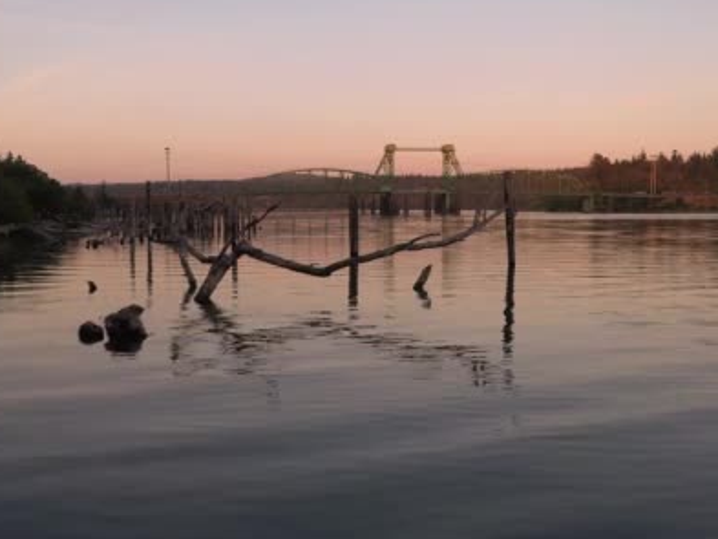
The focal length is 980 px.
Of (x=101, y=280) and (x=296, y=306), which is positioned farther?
(x=101, y=280)

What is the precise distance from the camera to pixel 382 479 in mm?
10622

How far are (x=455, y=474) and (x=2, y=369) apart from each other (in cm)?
1087

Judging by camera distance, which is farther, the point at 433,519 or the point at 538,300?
the point at 538,300

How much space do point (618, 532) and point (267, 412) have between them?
648cm

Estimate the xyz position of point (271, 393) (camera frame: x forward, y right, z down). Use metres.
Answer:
(15.71, -1.41, 2.00)

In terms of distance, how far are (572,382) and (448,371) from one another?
2356 mm

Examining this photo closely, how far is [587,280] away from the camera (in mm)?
38780

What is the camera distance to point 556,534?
8886 millimetres

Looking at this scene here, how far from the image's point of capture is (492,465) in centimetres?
1120

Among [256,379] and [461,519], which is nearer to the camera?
[461,519]

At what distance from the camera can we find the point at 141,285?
3889 centimetres

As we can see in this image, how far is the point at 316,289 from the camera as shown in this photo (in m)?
35.9

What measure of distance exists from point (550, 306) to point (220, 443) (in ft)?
62.0

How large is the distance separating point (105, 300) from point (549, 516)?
25.6 metres

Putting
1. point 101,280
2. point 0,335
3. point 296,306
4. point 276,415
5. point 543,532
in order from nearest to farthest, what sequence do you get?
1. point 543,532
2. point 276,415
3. point 0,335
4. point 296,306
5. point 101,280

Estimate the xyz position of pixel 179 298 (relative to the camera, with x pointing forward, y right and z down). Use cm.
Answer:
(3301, -608, 99)

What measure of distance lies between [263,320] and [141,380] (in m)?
9.64

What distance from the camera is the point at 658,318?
2615 centimetres

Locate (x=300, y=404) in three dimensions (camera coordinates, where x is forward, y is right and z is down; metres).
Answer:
(14.81, -0.89, 2.05)

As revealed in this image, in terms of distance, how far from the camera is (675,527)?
9128mm

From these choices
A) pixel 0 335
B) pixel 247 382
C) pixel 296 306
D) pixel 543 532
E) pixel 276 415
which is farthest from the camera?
pixel 296 306

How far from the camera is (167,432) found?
13.0 m
